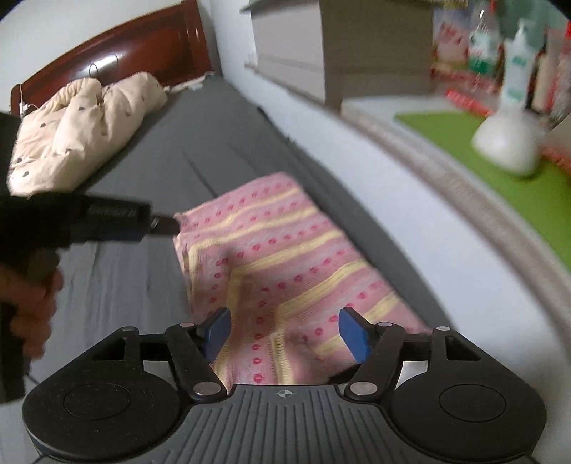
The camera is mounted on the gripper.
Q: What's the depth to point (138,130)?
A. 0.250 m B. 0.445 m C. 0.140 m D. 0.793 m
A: D
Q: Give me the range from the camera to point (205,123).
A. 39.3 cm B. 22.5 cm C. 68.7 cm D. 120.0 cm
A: C
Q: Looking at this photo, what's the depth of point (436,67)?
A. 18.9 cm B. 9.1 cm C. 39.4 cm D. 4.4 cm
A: C
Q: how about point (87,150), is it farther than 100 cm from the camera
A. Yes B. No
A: B
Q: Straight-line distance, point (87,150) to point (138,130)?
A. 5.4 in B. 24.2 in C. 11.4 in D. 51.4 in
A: C
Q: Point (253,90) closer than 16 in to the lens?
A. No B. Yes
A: A
